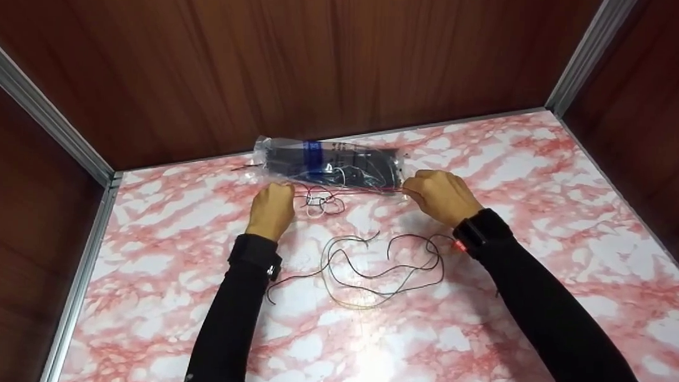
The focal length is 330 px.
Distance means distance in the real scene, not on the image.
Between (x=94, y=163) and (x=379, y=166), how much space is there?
0.71 m

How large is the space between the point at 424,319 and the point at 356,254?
0.17m

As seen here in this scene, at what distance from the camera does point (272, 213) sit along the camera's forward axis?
561mm

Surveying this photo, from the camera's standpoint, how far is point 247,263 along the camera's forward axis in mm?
496

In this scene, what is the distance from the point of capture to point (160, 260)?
0.66 meters

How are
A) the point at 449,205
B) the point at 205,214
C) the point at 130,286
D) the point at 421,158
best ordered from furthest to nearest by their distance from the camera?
the point at 421,158 > the point at 205,214 > the point at 130,286 > the point at 449,205

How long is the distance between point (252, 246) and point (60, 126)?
22.29 inches

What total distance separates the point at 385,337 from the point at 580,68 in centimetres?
75.8

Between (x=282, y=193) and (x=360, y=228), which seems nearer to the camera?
(x=282, y=193)

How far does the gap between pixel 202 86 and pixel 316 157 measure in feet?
0.96

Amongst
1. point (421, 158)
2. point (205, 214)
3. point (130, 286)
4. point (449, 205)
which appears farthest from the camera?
point (421, 158)

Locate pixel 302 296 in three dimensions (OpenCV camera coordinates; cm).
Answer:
(-6.9, 19.6, 60.3)

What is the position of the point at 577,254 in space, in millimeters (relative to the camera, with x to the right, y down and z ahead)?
(440, 119, 637)

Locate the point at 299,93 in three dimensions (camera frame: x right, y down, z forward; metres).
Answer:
(-0.094, -0.226, 0.770)

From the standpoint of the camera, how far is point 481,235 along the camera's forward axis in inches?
19.87

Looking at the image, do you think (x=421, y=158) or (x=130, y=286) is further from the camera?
(x=421, y=158)

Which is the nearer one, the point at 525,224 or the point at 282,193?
the point at 282,193

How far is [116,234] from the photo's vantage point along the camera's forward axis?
27.74 inches

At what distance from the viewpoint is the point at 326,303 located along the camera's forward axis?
595 mm

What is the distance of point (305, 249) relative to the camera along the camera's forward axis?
66.1 centimetres

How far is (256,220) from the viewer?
56.0cm

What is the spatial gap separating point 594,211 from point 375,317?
49.5 cm

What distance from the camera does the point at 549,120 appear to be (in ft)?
2.82
